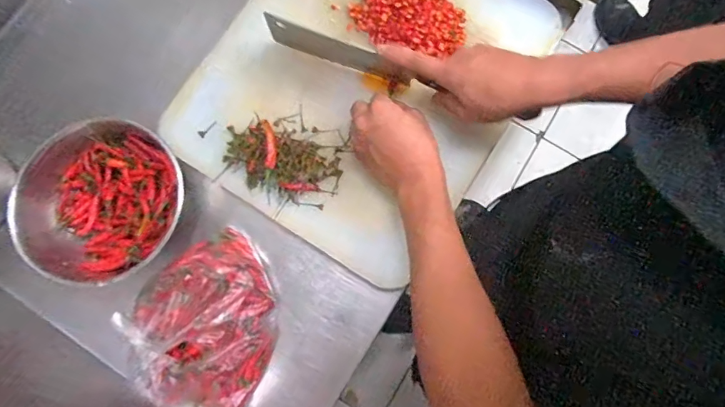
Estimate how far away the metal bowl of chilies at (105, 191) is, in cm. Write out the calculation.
Endpoints: (7, 202), (183, 202)
Actual size ≈ 19.2 cm
Size in the image = 183 − 7 = 176 px
Focal length ≈ 460 px
Distance = focal length × actual size / size in the image = 460 × 19.2 / 176 = 50.2 cm
